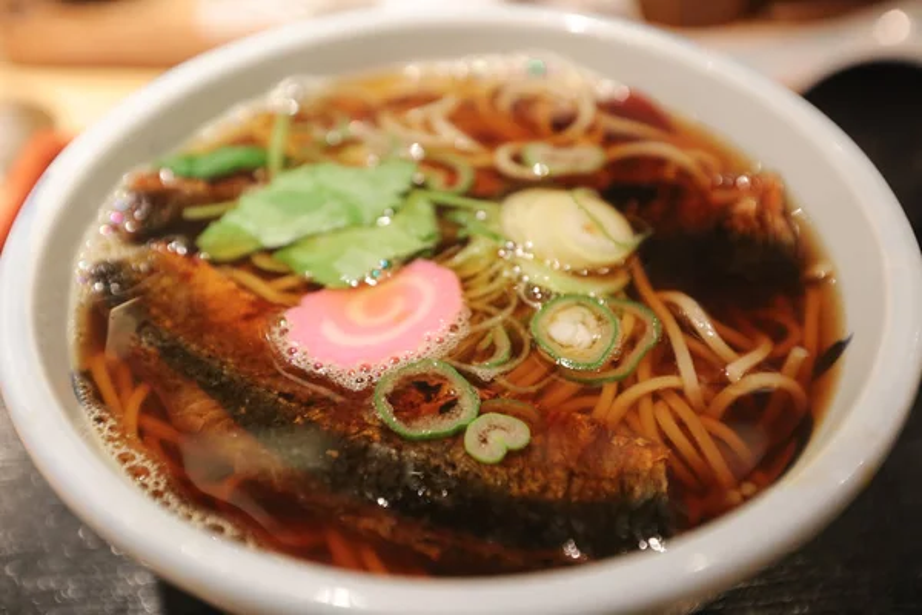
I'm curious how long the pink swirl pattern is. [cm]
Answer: 3.8 centimetres
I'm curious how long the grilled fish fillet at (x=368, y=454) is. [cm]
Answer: 11.9 centimetres
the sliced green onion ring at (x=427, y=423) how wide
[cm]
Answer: 2.1 centimetres
